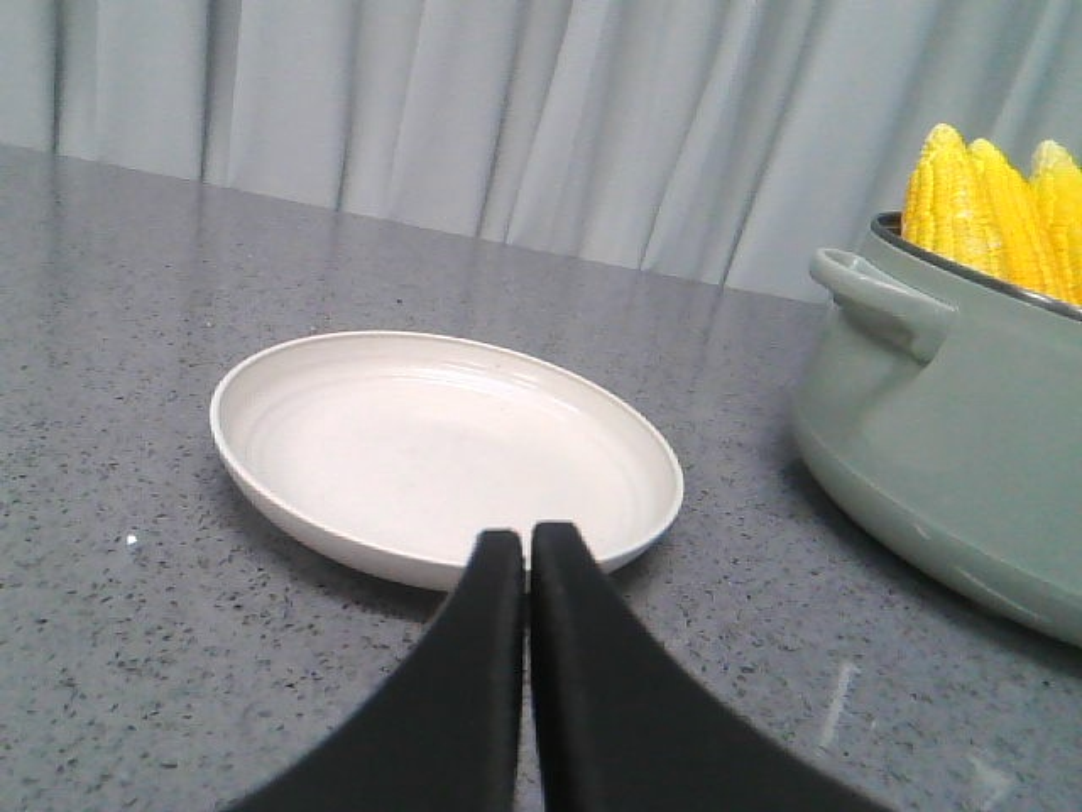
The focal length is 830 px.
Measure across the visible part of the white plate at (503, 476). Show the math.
Real size ~ 18.4 cm
Endpoints: (209, 412), (677, 514)
Size in the image = sqrt((677 - 209)**2 + (514 - 412)**2) = 479 px
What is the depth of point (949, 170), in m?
0.422
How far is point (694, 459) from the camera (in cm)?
44.1
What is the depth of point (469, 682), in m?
0.078
